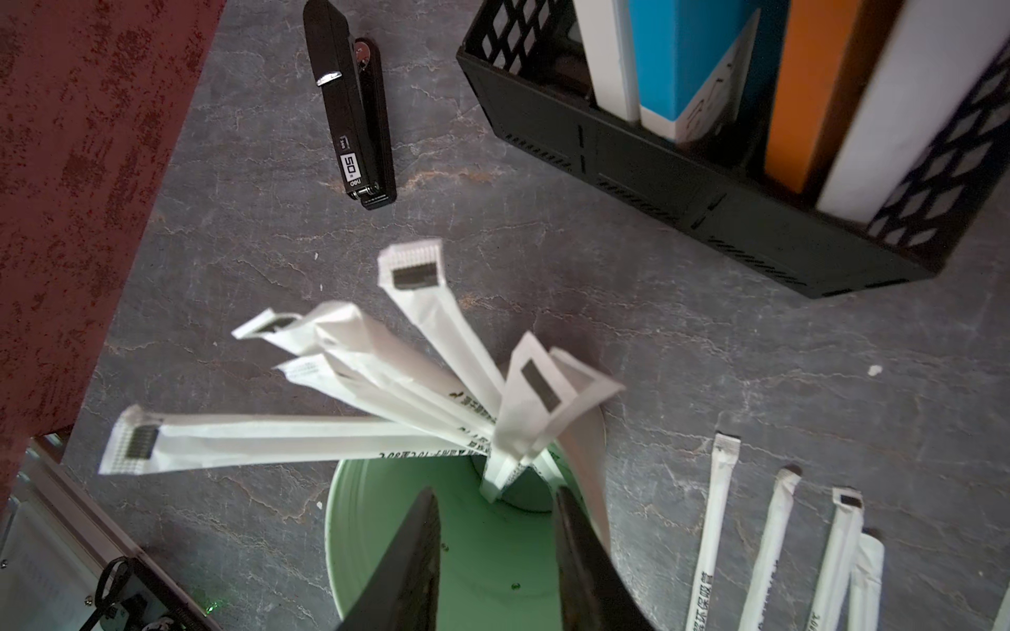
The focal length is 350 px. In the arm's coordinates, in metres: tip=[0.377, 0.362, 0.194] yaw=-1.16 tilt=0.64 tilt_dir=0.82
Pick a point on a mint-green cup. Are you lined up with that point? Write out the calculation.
Mint-green cup: pixel (376, 500)
Where the gripper would land if it went straight down: (519, 484)
Gap right in the picture ≈ -0.071 m
Gap up in the picture ≈ -0.021 m
Picture right, in the arm's axes = (cos(yaw), sin(yaw)) = (cos(-1.16), sin(-1.16)) = (0.399, -0.917)
Picture up, in the arm's axes = (-sin(yaw), cos(yaw)) = (0.917, 0.399)
Move = gap right × picture right + gap up × picture up = -0.071 × (0.399, -0.917) + (-0.021) × (0.917, 0.399) = (-0.048, 0.057) m
Target = tip + move = (0.377, 0.362) + (-0.048, 0.057) = (0.329, 0.419) m
Length of the move = √((-0.048)² + 0.057²) = 0.075 m
Lined up (within 0.02 m)? 0.075 ≥ 0.02, so no
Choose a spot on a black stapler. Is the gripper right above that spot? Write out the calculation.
Black stapler: pixel (345, 62)
Where the gripper would land if it went straight down: (519, 484)
Gap right in the picture ≈ -0.166 m
Gap up in the picture ≈ 0.255 m
Picture right, in the arm's axes = (cos(yaw), sin(yaw)) = (cos(-1.16), sin(-1.16)) = (0.399, -0.917)
Picture up, in the arm's axes = (-sin(yaw), cos(yaw)) = (0.917, 0.399)
Move = gap right × picture right + gap up × picture up = -0.166 × (0.399, -0.917) + 0.255 × (0.917, 0.399) = (0.168, 0.254) m
Target = tip + move = (0.377, 0.362) + (0.168, 0.254) = (0.545, 0.616) m
Length of the move = √(0.168² + 0.254²) = 0.305 m
Lined up (within 0.02 m)? 0.305 ≥ 0.02, so no
